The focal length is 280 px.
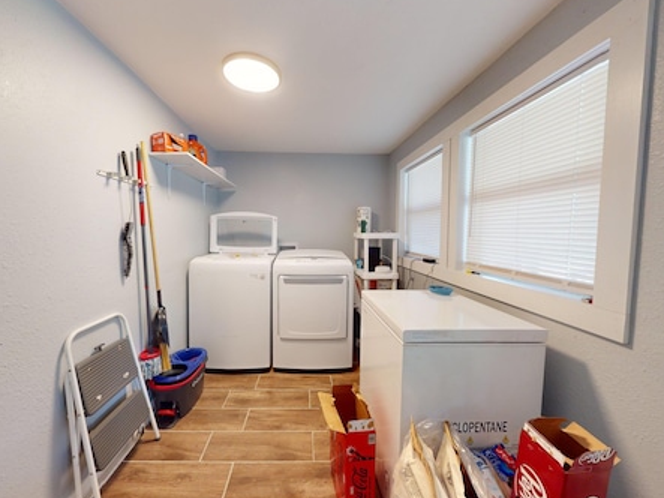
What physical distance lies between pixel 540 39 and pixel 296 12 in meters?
1.02

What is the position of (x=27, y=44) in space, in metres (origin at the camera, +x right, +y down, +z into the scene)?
(-1.10, -0.73, 0.87)

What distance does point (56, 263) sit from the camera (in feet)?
3.28

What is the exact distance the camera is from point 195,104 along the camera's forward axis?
1843mm

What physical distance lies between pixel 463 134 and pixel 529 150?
1.59ft

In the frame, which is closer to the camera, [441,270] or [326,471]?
[326,471]

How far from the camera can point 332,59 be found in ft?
4.65

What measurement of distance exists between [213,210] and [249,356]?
1.61 m

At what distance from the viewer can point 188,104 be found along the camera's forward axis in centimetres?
184

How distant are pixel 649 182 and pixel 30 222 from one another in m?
1.99

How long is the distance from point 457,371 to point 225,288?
1780 mm

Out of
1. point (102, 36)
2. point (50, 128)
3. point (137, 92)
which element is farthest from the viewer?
point (137, 92)

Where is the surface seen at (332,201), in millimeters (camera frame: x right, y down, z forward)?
(-55, -541, 3188)

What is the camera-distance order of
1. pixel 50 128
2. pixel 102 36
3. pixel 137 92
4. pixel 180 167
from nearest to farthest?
1. pixel 50 128
2. pixel 102 36
3. pixel 137 92
4. pixel 180 167

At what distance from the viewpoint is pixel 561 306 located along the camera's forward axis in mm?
1122

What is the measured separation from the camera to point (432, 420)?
1009mm

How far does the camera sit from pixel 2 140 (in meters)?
0.79

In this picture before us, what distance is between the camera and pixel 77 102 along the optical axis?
3.57ft

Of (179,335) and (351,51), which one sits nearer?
(351,51)

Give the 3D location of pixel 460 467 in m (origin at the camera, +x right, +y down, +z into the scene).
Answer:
(0.39, 0.68, 0.92)

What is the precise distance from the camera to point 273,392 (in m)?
2.02

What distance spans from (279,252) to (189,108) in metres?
1.51

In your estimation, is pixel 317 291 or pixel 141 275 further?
pixel 317 291
